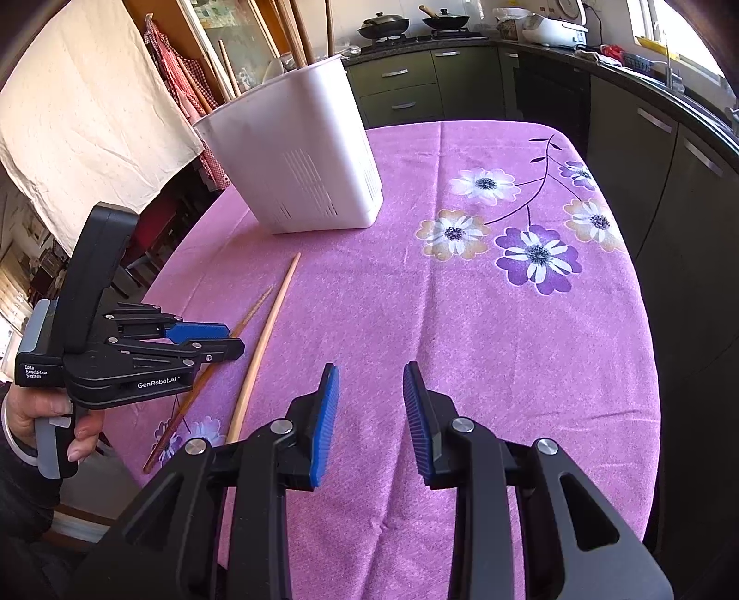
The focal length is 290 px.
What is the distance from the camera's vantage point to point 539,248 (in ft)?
0.63

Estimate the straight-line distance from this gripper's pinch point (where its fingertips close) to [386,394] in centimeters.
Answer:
4.3

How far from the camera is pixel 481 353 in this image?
0.16 meters

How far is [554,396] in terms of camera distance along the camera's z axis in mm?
132

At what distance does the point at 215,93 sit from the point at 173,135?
0.846 ft

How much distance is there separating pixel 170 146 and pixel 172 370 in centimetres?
130.1

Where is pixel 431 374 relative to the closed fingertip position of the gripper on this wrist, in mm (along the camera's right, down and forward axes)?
(38, 6, 36)

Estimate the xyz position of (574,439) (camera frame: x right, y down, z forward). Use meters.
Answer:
(0.116, 0.075, 0.114)

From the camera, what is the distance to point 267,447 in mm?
66

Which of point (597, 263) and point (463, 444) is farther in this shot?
point (597, 263)

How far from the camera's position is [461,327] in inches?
6.99

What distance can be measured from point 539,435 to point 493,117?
1.89 metres

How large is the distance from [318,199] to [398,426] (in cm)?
19.8

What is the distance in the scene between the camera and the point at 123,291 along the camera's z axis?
2.04m

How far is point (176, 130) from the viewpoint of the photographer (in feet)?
2.81

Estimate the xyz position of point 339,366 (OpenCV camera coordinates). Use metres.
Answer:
(-0.018, 0.041, 0.188)

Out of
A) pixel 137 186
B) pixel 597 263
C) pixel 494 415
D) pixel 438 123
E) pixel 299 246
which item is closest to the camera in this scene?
pixel 494 415

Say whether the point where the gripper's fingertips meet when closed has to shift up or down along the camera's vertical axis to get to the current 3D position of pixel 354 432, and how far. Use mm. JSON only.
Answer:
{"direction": "down", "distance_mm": 40}

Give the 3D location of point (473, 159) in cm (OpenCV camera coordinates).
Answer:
(12.7, -17.4, 29.1)

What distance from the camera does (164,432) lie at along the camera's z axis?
0.629 feet

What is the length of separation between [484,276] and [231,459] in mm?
190

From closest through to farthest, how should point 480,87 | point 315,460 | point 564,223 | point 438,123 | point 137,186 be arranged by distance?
point 315,460 → point 564,223 → point 438,123 → point 137,186 → point 480,87

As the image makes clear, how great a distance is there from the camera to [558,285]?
17.1 centimetres

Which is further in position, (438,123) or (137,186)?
(137,186)

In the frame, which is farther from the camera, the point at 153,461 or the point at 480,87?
the point at 480,87

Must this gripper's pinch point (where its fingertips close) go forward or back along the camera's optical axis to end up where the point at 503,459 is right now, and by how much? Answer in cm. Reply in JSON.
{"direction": "back", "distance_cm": 6.2}

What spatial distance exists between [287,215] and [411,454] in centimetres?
24.2
